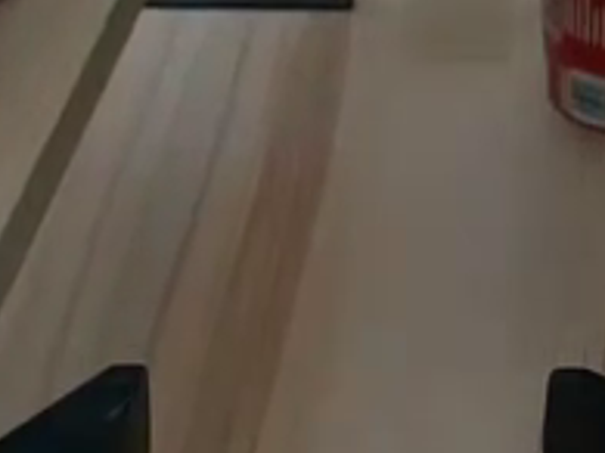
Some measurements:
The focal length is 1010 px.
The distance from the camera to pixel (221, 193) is 41 centimetres.
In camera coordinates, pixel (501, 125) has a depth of 40 centimetres.
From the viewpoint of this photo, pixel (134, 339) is 38 centimetres away.
